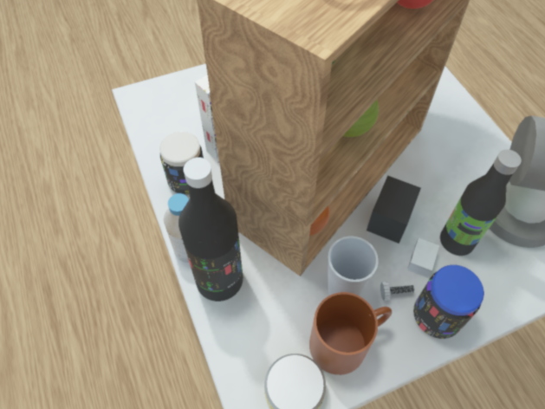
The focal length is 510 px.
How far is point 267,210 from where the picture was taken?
73.9 centimetres

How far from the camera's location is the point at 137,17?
2.27m

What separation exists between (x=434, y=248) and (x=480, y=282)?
12.9 centimetres

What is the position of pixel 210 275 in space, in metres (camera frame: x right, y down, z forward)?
(-0.086, 0.100, 0.728)

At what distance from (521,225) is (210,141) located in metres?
0.55

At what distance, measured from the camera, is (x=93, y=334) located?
59.63 inches

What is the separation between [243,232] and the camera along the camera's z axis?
2.830ft

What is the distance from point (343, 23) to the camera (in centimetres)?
46.9

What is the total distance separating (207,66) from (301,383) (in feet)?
1.44

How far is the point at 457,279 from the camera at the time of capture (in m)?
0.71

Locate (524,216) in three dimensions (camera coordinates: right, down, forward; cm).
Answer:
(41.7, 1.9, 83.5)

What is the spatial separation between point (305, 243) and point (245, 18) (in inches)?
14.10

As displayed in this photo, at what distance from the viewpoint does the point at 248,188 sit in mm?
729

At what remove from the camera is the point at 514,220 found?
0.85 m

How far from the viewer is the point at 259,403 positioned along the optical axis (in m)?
0.73

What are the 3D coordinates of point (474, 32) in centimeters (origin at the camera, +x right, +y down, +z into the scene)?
(90.2, -76.8, 223.3)
